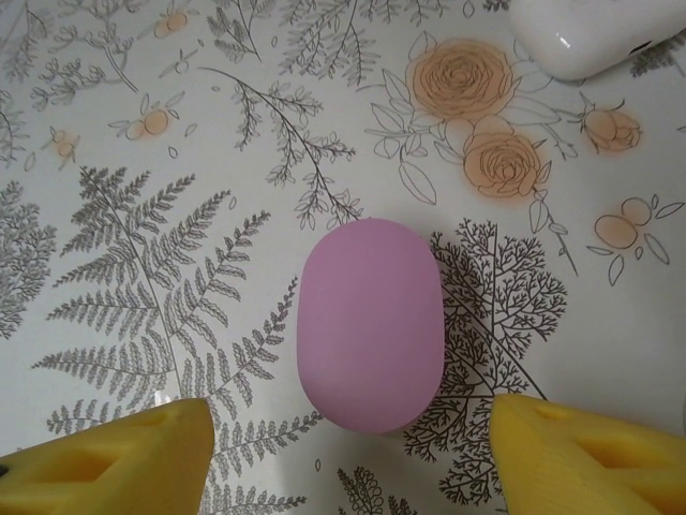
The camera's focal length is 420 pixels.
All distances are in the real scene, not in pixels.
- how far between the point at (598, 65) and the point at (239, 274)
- around 0.15 meters
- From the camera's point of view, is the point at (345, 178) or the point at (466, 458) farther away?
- the point at (345, 178)
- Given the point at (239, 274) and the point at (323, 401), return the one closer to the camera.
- the point at (323, 401)
